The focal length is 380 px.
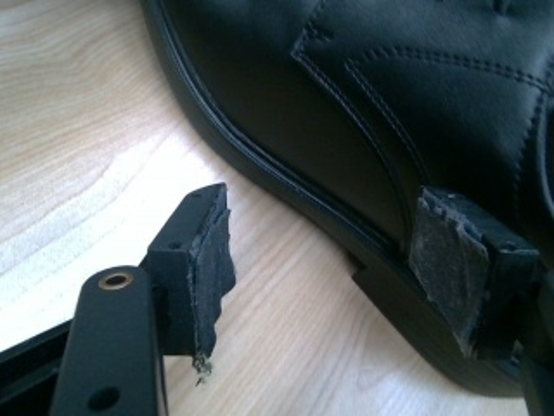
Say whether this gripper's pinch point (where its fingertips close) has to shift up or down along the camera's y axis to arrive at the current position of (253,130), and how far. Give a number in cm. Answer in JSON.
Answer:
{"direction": "up", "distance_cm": 3.2}

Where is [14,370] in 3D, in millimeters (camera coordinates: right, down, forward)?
(-43, 27, 63)

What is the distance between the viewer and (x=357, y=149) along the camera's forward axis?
12.2 cm

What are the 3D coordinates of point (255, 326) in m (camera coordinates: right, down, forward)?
(-0.008, 0.044, 0.141)

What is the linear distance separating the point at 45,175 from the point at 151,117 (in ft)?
0.15

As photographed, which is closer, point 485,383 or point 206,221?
point 206,221

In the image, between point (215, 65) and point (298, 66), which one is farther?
point (215, 65)

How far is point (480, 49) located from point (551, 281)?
0.215 ft

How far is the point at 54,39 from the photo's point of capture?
159 mm

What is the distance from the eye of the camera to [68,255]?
0.13 metres

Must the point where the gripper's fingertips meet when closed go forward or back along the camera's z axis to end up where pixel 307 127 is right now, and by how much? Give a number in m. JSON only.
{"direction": "forward", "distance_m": 0.020}

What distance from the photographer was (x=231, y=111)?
0.15m

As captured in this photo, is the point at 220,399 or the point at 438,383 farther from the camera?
the point at 438,383

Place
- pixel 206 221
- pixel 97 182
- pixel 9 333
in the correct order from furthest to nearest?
pixel 97 182
pixel 9 333
pixel 206 221

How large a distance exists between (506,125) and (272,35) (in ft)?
0.25

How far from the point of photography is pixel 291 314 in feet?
0.48

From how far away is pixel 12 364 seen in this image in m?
0.06

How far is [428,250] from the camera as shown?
3.68 inches

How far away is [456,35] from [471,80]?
0.046 feet

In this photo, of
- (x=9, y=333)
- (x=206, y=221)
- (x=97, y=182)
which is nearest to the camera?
(x=206, y=221)

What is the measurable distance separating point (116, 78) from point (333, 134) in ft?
0.33

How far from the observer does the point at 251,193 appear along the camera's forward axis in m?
0.16

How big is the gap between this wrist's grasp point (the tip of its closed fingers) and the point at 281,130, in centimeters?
4.3

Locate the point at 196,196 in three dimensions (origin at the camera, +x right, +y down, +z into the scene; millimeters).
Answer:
(-21, -3, 98)

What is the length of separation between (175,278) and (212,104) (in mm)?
97

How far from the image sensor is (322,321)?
150 millimetres

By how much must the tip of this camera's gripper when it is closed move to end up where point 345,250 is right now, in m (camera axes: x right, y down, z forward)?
(0.018, 0.017, 0.054)
